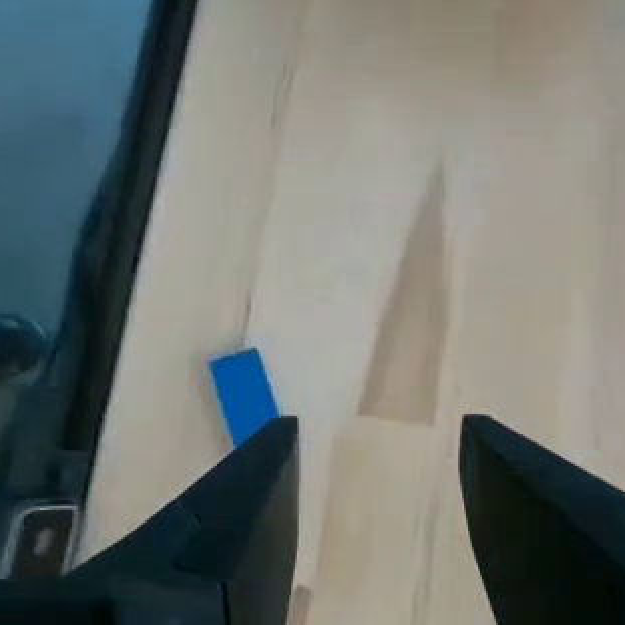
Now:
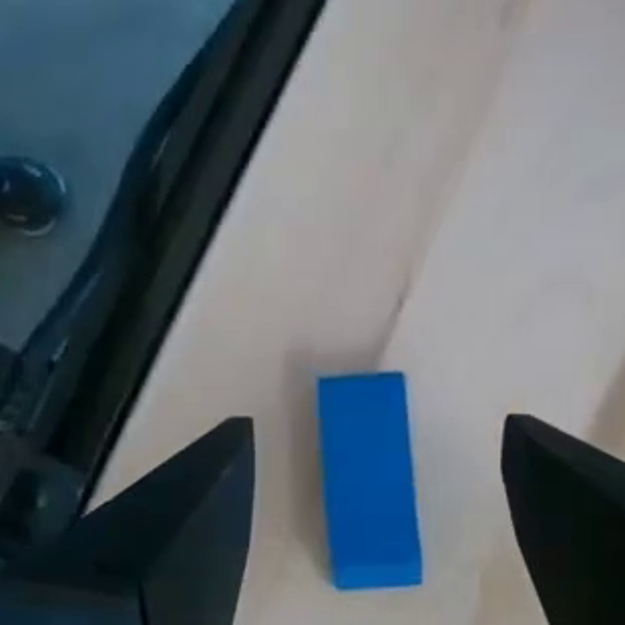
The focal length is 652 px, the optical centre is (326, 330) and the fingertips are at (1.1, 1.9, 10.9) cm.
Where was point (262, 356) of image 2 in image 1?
[175, 360]
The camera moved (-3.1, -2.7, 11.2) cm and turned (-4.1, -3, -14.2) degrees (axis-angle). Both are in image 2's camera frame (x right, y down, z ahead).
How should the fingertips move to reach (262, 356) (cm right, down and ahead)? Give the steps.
In image 1: (175, 360)
Lens distortion: small
Corrected for the turn = (175, 360) rotated by (4.1, 3, 14.2) degrees = (213, 280)
Parallax in y = 280 − 356 = -76 px
Pixels from centre = 280 − 330 = -50 px
Depth = (focal length × move down − pixels from centre × move ahead) / parallax = (652 × (-2.7) − (-50) × 11.2) / (-76) = (-1760.4 − (-560)) / (-76) = -1200.4 / (-76) = 15.8 cm
Right of the camera = (x − centre x) × depth / focal length = (262 − 326) × 15.8 / 652 = -1.6 cm
Down from the camera = (y − centre y) × depth / focal length = (356 − 330) × 15.8 / 652 = 0.6 cm
From the fingertips = (right, down, depth) − fingertips = (-1.6, 0.6, 15.8) − (1.1, 1.9, 10.9) = (-2.7, -1.3, 4.9) cm
Would closing now pinch that exact spot? no
